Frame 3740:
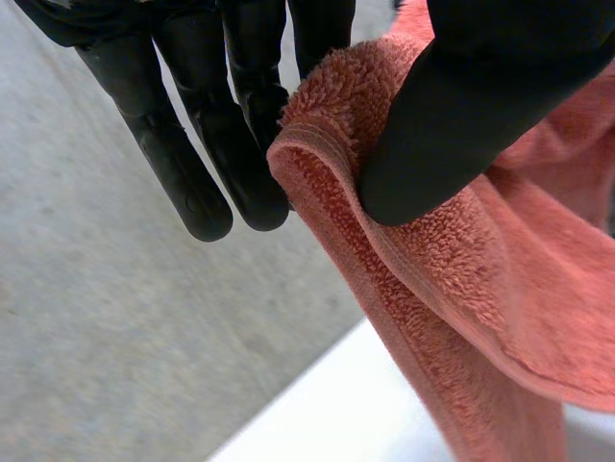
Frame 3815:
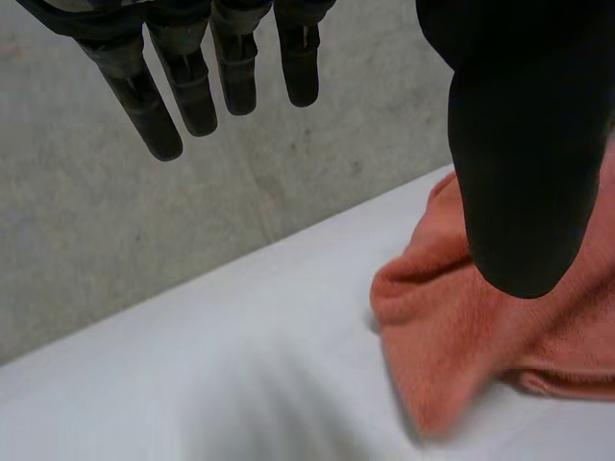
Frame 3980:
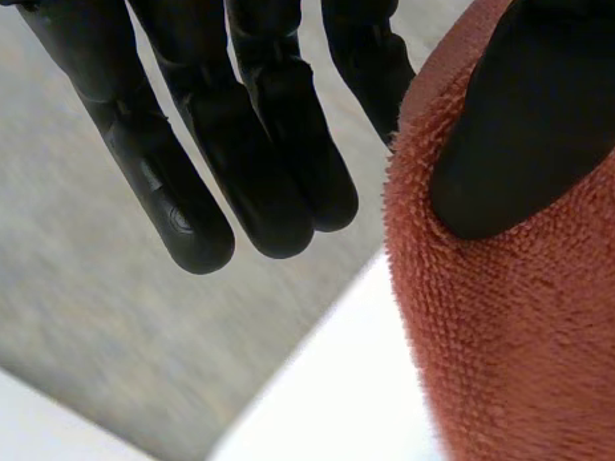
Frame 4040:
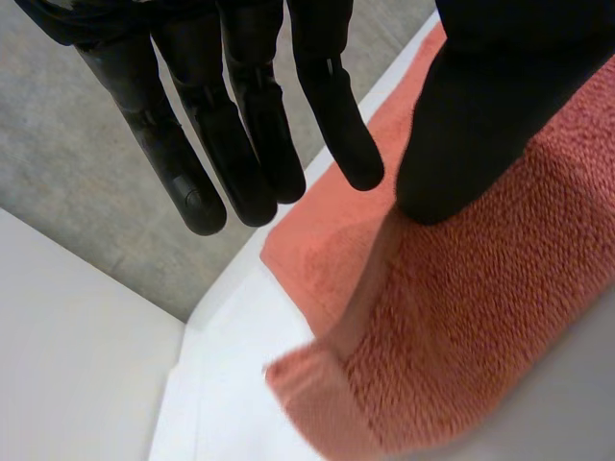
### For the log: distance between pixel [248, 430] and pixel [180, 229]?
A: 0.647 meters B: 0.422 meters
B

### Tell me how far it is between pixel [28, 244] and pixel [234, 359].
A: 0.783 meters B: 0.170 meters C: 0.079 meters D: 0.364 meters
D

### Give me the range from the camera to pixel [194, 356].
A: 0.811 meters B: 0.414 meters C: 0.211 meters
B

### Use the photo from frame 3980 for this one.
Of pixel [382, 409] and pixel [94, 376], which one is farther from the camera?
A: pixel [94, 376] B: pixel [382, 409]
A

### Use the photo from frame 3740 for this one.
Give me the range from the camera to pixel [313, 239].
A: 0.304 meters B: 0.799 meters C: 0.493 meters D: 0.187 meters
B

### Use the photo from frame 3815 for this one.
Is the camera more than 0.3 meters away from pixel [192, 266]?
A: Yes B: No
A

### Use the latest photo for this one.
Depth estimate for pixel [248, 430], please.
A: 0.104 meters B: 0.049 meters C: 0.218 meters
C

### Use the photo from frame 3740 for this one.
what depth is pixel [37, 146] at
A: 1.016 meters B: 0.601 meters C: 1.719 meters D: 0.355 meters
B

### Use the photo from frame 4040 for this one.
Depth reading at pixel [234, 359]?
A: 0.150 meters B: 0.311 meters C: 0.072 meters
B

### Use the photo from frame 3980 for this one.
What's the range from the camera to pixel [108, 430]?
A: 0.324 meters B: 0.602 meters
B

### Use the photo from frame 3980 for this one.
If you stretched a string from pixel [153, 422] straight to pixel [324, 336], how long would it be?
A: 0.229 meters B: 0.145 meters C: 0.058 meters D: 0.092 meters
A

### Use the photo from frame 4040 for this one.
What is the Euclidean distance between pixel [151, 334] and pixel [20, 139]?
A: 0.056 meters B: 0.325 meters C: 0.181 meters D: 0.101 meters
B

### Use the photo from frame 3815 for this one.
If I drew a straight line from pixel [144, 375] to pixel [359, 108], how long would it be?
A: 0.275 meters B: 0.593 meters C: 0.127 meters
B

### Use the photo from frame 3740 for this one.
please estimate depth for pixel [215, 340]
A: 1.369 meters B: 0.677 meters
B

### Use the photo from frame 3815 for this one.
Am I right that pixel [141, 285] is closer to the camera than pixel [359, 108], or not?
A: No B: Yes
B

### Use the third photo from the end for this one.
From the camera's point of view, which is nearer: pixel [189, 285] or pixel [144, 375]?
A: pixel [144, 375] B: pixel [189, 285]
A

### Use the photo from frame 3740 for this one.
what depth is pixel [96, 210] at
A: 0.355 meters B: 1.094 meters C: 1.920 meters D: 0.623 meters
D

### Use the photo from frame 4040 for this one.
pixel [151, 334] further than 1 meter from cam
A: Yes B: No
B

